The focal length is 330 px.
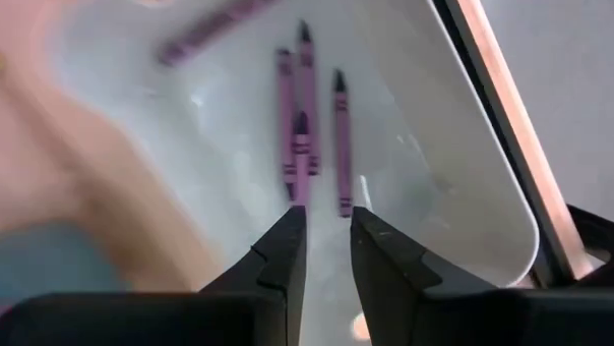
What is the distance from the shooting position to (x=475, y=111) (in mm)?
139

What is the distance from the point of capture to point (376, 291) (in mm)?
83

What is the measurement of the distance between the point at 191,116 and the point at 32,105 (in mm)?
99

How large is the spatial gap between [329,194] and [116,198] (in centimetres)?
14.0

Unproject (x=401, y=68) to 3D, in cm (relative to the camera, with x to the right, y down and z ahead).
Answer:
(5.0, -5.6, 17.6)

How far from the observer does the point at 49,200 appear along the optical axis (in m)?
0.212

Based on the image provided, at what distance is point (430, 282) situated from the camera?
6.2cm

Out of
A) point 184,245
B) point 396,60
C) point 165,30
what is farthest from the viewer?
point 184,245

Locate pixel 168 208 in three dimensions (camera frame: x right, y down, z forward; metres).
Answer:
(-0.092, 0.023, 0.217)

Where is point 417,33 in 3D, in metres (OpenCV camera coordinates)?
(0.049, -0.062, 0.144)

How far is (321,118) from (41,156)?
18.0cm

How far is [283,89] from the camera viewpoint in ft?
0.660

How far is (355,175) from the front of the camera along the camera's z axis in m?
0.215

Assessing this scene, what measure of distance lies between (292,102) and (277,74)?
0.019 meters

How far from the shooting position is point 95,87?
19.9 cm

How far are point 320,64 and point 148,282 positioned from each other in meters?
0.186

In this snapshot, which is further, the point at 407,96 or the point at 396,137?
the point at 396,137

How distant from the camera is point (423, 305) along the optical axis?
0.060m

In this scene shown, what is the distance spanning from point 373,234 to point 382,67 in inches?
5.38

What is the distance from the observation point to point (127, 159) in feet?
0.687

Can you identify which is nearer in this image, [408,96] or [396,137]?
[408,96]

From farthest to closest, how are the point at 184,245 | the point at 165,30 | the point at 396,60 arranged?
the point at 184,245 → the point at 165,30 → the point at 396,60

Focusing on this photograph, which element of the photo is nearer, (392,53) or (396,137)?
(392,53)
